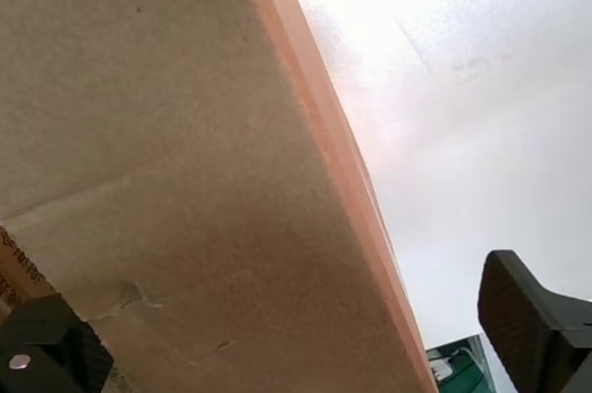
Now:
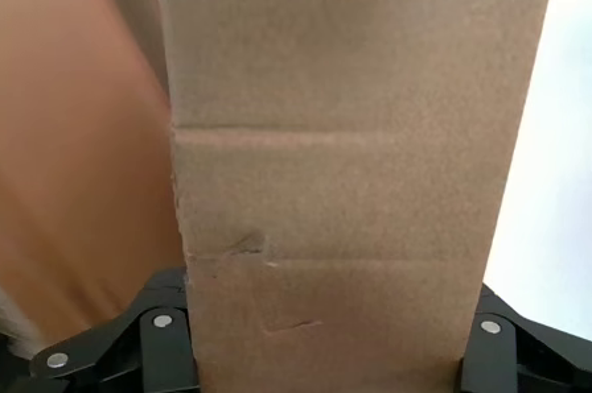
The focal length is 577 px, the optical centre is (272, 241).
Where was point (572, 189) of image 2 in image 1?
[542, 128]
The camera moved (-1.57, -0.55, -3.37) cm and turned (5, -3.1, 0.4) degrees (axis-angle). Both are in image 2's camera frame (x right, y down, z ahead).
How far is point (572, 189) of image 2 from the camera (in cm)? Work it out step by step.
Same point in image 1: (542, 128)
Lens distortion: small
Corrected for the turn = (542, 128) rotated by (-5, 3.1, -0.4) degrees = (576, 175)
Shift in y = 175 - 189 = -14 px
Pixels from centre = 175 - 241 = -66 px
Depth = (focal length × move down - pixels from centre × move ahead) / shift = (577 × (-0.55) - (-66) × (-3.37)) / (-14) = (-317.35 - 222.42) / (-14) = -539.77 / (-14) = 38.6 cm
